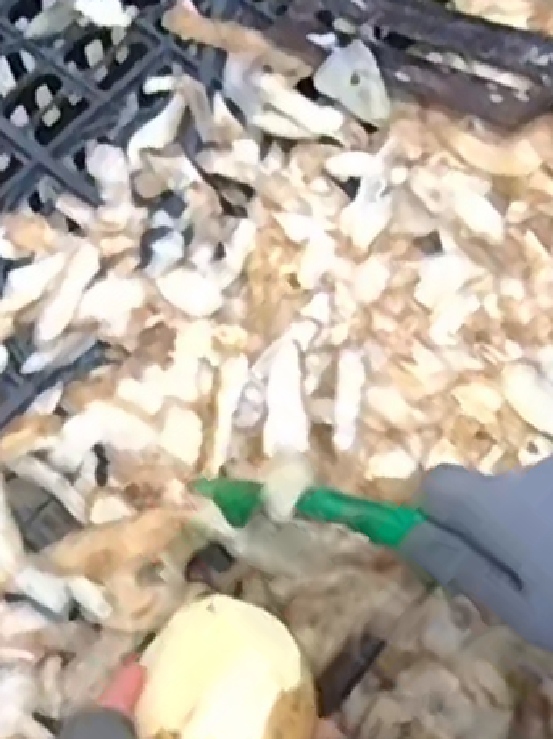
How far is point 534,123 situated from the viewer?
1.640 ft

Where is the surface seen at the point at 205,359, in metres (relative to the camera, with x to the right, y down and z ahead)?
(-0.030, -0.004, 0.469)

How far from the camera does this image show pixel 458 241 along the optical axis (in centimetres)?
49.7

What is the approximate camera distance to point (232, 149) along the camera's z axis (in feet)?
1.711

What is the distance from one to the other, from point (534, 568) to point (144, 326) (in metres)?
0.206

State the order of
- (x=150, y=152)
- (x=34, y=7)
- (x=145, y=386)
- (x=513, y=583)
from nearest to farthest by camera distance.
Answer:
1. (x=513, y=583)
2. (x=145, y=386)
3. (x=150, y=152)
4. (x=34, y=7)

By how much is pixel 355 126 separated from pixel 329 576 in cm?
21.7

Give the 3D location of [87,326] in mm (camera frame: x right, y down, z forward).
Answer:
(-83, -19, 484)

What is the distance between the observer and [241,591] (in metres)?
0.438

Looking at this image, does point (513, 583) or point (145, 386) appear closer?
point (513, 583)

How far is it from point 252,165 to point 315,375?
0.127m

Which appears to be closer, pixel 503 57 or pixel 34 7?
pixel 503 57

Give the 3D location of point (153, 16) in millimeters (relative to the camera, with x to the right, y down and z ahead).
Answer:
(-61, -174, 552)

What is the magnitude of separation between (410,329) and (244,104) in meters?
0.144

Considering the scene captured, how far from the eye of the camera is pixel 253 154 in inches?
20.44

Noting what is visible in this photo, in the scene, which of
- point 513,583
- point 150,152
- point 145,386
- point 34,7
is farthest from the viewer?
point 34,7

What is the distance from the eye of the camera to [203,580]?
44.5cm

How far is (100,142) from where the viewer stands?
535 millimetres

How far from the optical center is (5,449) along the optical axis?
46.6 cm

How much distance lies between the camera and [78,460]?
0.462 metres

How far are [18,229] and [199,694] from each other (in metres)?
0.256

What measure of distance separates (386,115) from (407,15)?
5.5cm

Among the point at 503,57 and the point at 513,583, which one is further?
the point at 503,57
